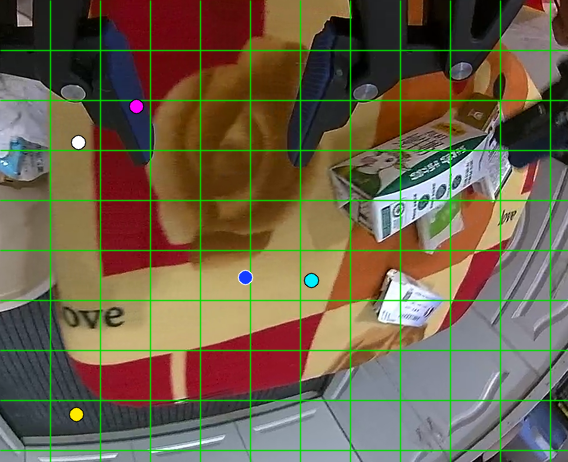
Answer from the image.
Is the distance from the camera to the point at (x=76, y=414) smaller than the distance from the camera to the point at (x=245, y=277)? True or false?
False.

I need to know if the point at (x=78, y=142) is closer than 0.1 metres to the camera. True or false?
False.

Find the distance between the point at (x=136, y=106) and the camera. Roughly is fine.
0.09 metres.

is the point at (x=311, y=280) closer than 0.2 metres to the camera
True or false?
False.

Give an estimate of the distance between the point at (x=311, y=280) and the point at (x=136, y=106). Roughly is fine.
0.20 metres.

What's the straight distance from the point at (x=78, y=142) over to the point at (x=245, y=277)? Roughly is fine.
0.14 metres.

